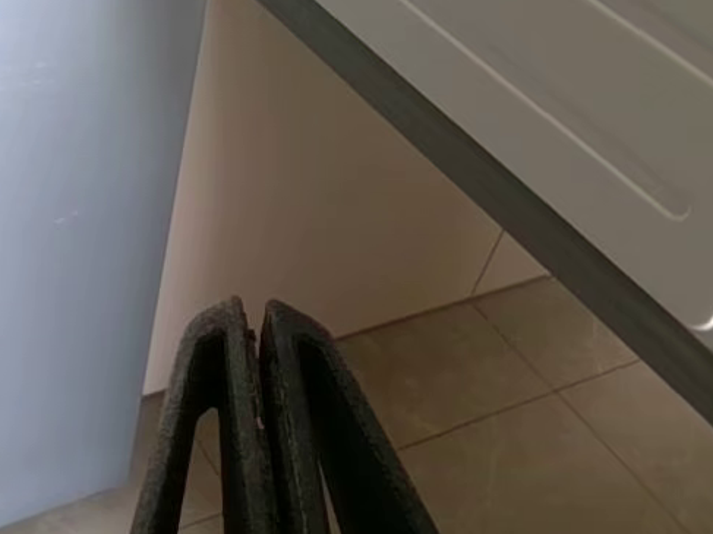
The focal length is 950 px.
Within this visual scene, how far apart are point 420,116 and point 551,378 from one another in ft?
3.575

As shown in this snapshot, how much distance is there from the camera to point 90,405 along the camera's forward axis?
3.557 ft

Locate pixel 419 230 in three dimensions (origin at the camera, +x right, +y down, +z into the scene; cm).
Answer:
(8.6, -5.2, 144.9)

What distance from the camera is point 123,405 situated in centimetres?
112.3

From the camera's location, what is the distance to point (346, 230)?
1.334 m

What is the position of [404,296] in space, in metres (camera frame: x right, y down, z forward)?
(0.070, 0.048, 1.541)

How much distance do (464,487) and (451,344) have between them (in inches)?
10.54

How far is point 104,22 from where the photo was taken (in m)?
0.779

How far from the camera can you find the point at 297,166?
118.1 cm

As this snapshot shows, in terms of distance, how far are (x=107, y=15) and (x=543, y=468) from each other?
0.978 m

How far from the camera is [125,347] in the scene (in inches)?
41.49

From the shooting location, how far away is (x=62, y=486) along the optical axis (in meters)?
1.159

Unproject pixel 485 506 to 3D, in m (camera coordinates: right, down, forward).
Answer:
(0.180, 0.344, 1.385)

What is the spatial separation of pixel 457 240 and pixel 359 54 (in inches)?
37.48

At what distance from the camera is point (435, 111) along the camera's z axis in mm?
564

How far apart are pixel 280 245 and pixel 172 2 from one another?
19.58 inches

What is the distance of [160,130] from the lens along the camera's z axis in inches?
35.03
